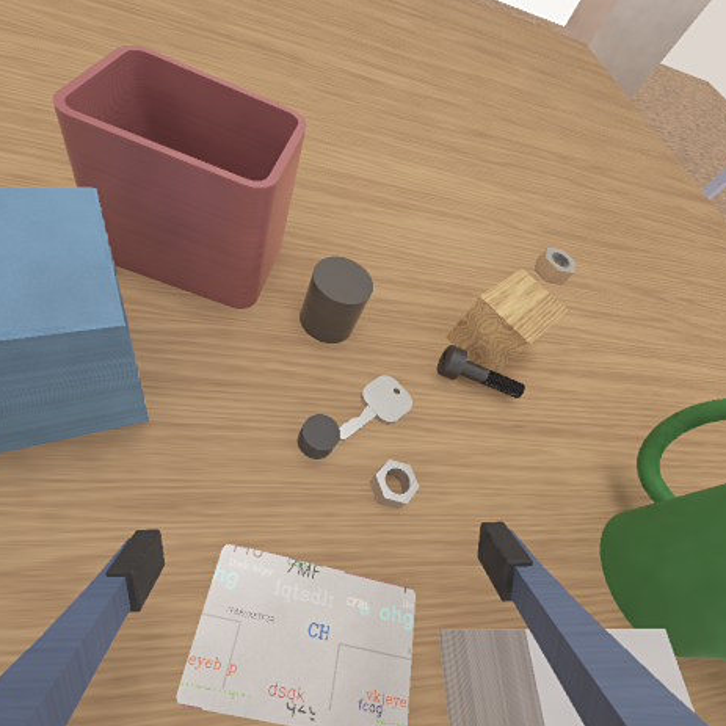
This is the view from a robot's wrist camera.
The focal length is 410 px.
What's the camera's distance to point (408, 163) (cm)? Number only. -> 37.4
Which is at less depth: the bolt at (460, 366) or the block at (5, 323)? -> block
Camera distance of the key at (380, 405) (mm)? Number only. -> 220
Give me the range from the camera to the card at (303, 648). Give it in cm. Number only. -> 15.0
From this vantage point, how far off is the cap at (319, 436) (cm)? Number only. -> 18.8
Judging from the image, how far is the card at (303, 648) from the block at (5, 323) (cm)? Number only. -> 15.0
